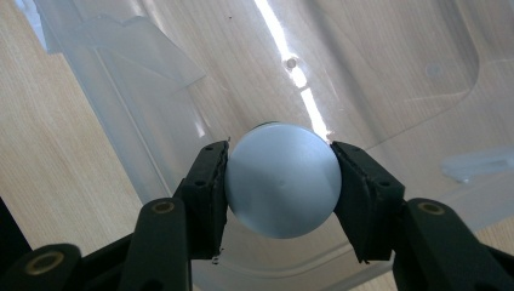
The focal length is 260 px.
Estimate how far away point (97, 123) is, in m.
0.18
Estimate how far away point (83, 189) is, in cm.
17.9
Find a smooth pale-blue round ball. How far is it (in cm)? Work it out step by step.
Location: (281, 180)
Endpoints: (226, 180), (341, 180)
Apparent size = 341 - 226 = 115 px
True size: about 3.8 cm
Distance = focal length * true size / apparent size = 260 * 3.8 / 115 = 8.6 cm
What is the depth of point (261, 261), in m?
0.18
